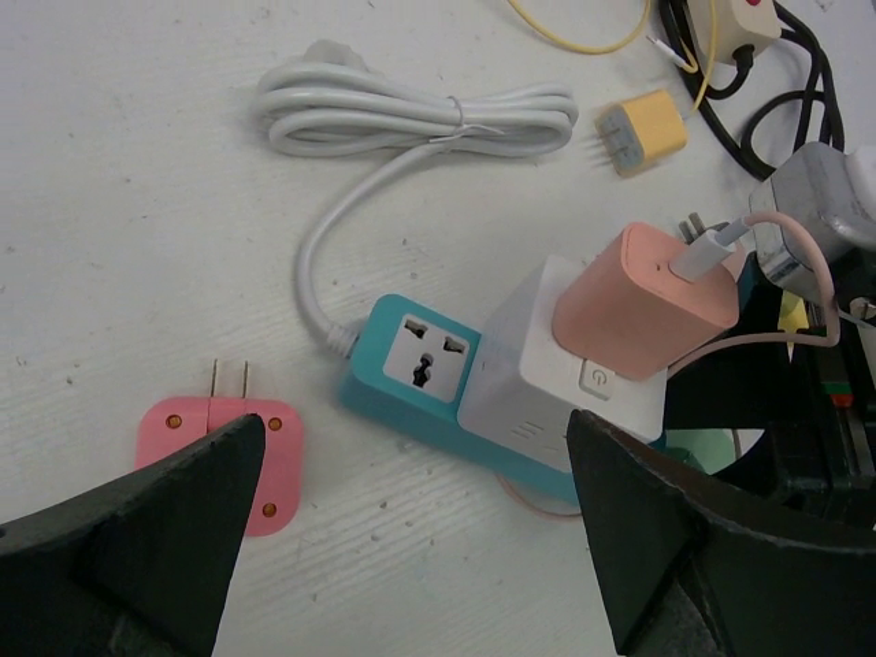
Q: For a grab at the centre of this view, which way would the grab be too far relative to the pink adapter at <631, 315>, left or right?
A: left
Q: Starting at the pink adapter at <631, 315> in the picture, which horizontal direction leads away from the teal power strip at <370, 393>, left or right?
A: right
